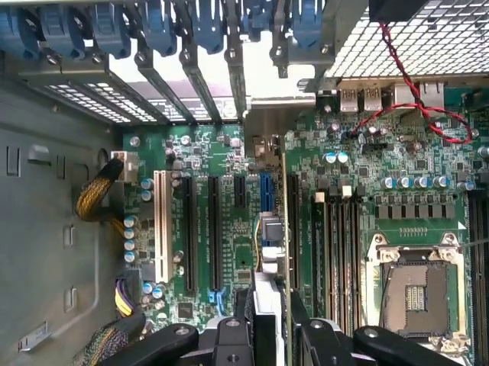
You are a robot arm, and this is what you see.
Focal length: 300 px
Tell me the width of the empty cpu socket in the real world.
[A] 9 centimetres [B] 5 centimetres [C] 3 centimetres
=> [B] 5 centimetres
Kindly provide the distance between the empty cpu socket at (416, 293) and the motherboard at (214, 152).
[A] 20 centimetres [B] 30 centimetres
=> [A] 20 centimetres
Who's closer to the camera, the blue clips or the empty cpu socket?
[A] the blue clips [B] the empty cpu socket
=> [A] the blue clips
